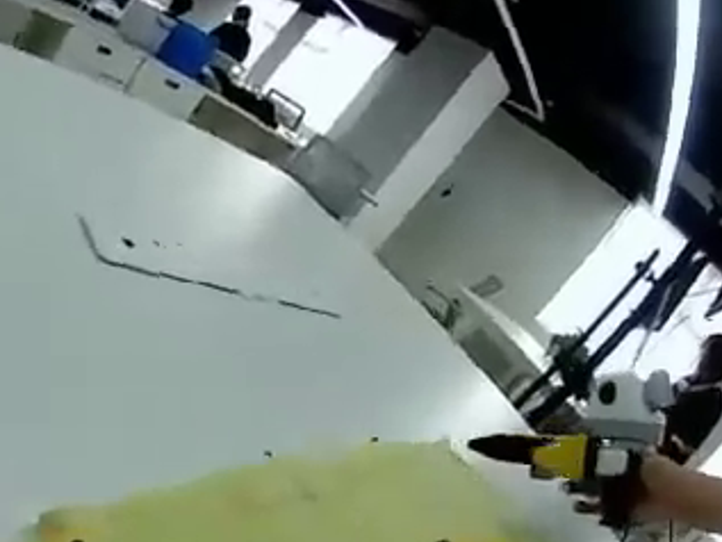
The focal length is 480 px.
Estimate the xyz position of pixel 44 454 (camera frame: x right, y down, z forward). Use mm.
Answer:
(-109, 62, 131)

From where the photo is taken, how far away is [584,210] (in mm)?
4793

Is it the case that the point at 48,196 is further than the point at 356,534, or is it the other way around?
the point at 48,196

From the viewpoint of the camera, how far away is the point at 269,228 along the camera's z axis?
60.2 cm

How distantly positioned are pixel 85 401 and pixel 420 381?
40.3cm

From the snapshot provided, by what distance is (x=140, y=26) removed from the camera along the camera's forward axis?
7.423 feet

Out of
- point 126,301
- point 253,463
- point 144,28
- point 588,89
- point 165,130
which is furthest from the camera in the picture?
point 588,89

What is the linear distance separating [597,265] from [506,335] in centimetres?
306.0

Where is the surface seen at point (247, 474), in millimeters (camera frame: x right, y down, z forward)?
(-49, 90, 195)

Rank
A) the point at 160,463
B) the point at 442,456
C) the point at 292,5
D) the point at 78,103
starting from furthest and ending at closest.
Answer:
the point at 292,5, the point at 78,103, the point at 442,456, the point at 160,463

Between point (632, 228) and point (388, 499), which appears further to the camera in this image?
point (632, 228)

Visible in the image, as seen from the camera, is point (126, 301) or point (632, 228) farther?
point (632, 228)

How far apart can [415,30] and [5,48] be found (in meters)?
5.370

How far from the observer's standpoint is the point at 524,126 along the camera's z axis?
17.140 ft

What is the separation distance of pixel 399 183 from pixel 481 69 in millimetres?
1423

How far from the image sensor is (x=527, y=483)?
1.685 ft

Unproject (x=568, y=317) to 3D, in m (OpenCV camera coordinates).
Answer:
(2.167, 0.402, 4.642)

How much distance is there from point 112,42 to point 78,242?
6.535 ft

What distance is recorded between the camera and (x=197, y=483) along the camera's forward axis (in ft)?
0.562

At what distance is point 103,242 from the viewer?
0.280 m

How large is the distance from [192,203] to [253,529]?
375 millimetres

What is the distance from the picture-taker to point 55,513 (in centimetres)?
11.4

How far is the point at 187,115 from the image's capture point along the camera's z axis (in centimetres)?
223.2
